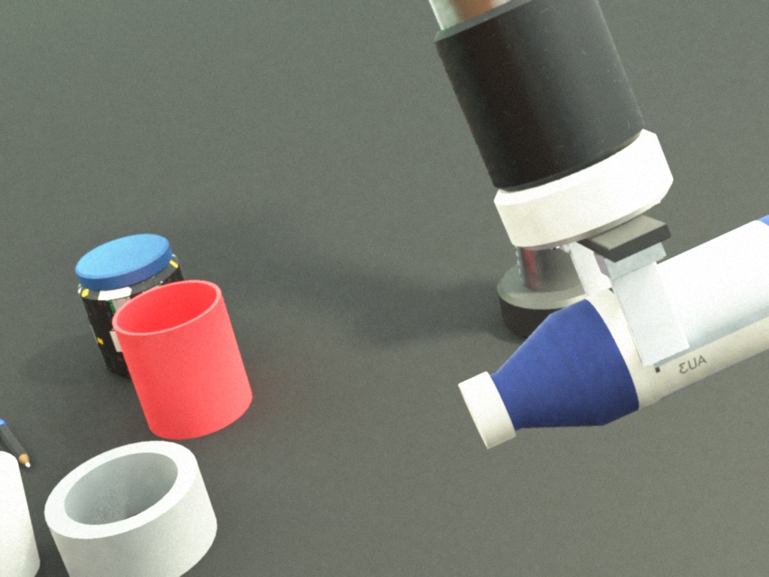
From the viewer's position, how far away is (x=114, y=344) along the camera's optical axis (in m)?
0.946

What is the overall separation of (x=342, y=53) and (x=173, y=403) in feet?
3.561

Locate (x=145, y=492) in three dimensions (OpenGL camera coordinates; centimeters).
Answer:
(-16.6, -14.1, -77.8)

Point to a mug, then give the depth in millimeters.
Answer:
[183, 359], 830 millimeters

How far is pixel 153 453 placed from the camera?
76.0 centimetres

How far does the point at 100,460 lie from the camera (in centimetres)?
76.5

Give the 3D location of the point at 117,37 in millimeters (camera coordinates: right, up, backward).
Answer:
(-555, 522, -2334)

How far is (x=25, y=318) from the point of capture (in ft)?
3.699

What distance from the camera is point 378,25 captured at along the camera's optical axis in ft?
6.391

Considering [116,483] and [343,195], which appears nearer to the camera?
[116,483]

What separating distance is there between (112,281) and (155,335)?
12.2 cm

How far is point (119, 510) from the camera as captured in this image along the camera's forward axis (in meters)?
0.777

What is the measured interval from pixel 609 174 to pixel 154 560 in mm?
414

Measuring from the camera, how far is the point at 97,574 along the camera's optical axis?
2.298 feet

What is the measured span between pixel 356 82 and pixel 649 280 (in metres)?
1.257

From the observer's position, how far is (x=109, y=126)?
1.717 m

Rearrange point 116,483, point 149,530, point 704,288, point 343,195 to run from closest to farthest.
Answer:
point 704,288 → point 149,530 → point 116,483 → point 343,195

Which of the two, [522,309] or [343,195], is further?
[343,195]

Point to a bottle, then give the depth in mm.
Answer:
(603, 357), 452 mm
